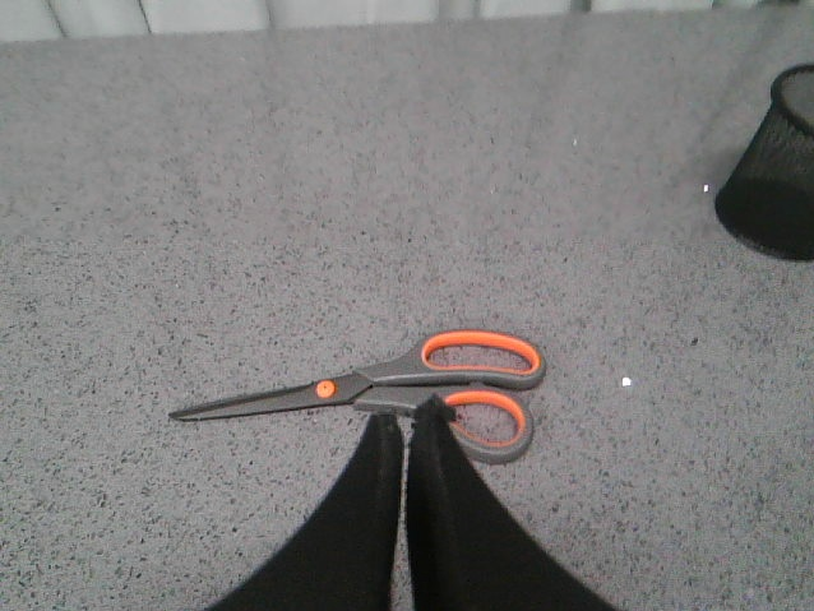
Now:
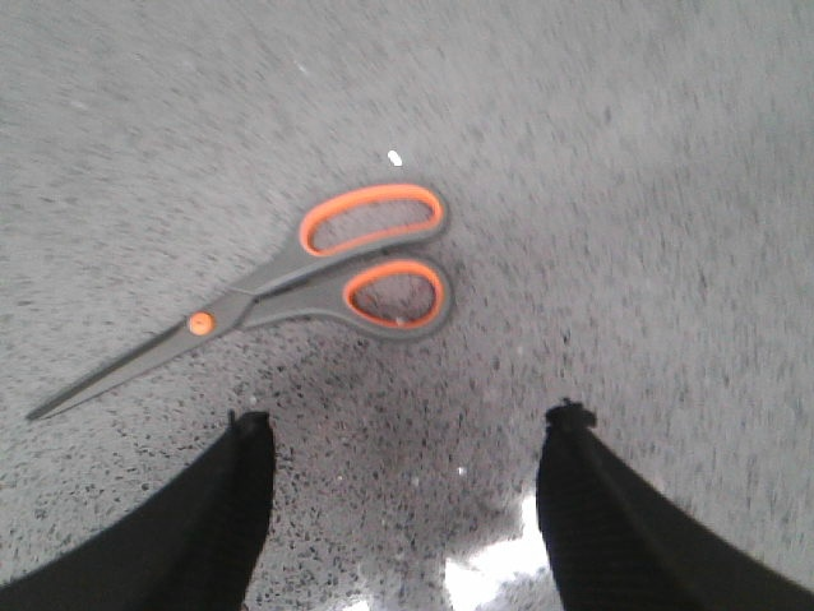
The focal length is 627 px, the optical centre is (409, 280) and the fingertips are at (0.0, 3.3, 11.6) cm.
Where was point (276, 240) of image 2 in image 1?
[400, 350]
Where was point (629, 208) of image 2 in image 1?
[701, 417]
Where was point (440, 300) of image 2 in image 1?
[521, 433]
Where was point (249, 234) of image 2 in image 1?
[381, 339]
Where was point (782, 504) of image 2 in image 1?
out of view
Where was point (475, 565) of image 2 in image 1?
out of view
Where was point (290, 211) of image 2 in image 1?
[417, 333]
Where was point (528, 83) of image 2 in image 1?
[631, 300]
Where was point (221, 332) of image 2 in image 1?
[337, 401]
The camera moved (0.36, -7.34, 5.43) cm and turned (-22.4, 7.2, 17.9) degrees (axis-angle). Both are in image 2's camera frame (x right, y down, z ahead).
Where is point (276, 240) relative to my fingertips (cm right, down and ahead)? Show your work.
In image 1: (400, 350)
Lens distortion: small
Without the rotation = (400, 350) rotated by (22.4, -7.2, -17.9) degrees = (303, 115)
Parallax in y = 115 - 240 = -125 px
Pixels from centre = 115 - 280 = -165 px
Depth = (focal length * move down - pixels from centre * move ahead) / parallax = (627 * (-7.34) - (-165) * 5.43) / (-125) = (-4602.18 - (-895.95)) / (-125) = -3706.23 / (-125) = 29.6 cm
Right of the camera = (x - centre x) * depth / focal length = (276 - 409) * 29.6 / 627 = -6.3 cm
Down from the camera = (y - centre y) * depth / focal length = (240 - 280) * 29.6 / 627 = -1.9 cm
Offset = (right, down, depth) - fingertips = (-6.3, -1.9, 29.6) - (0.0, 3.3, 11.6) = (-6.3, -5.2, 18.0) cm
Is that point where the fingertips would close? no
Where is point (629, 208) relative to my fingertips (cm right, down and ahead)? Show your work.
In image 1: (701, 417)
Lens distortion: small
Without the rotation = (701, 417) rotated by (22.4, -7.2, -17.9) degrees = (604, 90)
Parallax in y = 90 - 208 = -118 px
Pixels from centre = 90 - 280 = -190 px
Depth = (focal length * move down - pixels from centre * move ahead) / parallax = (627 * (-7.34) - (-190) * 5.43) / (-118) = (-4602.18 - (-1031.7)) / (-118) = -3570.48 / (-118) = 30.3 cm
Right of the camera = (x - centre x) * depth / focal length = (629 - 409) * 30.3 / 627 = 10.6 cm
Down from the camera = (y - centre y) * depth / focal length = (208 - 280) * 30.3 / 627 = -3.5 cm
Offset = (right, down, depth) - fingertips = (10.6, -3.5, 30.3) - (0.0, 3.3, 11.6) = (10.6, -6.8, 18.7) cm
Is that point where the fingertips would close? no
